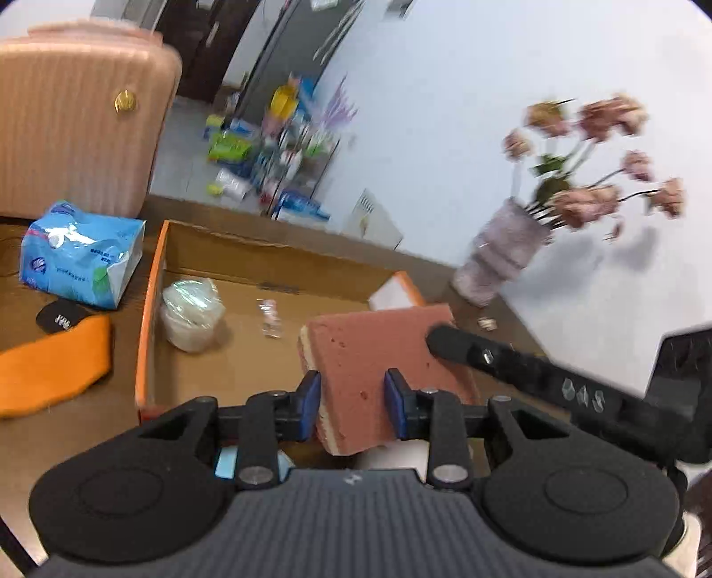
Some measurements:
Can you estimate how far the surface at [361, 44] is from the surface at [447, 156]?
(A) 148.3 centimeters
(B) 87.4 centimeters
-> A
Is distance camera to the surface at [413, 83] smaller than 200 centimeters?
(A) Yes
(B) No
-> A
Between the surface at [361, 44] and the surface at [447, 156], which is nearer the lens?
(A) the surface at [447, 156]
(B) the surface at [361, 44]
-> A
Give the depth of the surface at [622, 207] relative to the camera.
(A) 120.9 centimeters
(B) 58.2 centimeters
-> B
How far from the camera would you say the surface at [226, 178] is?
(A) 206.9 centimeters
(B) 146.8 centimeters
(C) 291.7 centimeters
-> A
Which one is more distant from the lens: the surface at [486, 230] or the surface at [132, 170]?
(A) the surface at [132, 170]
(B) the surface at [486, 230]
-> B
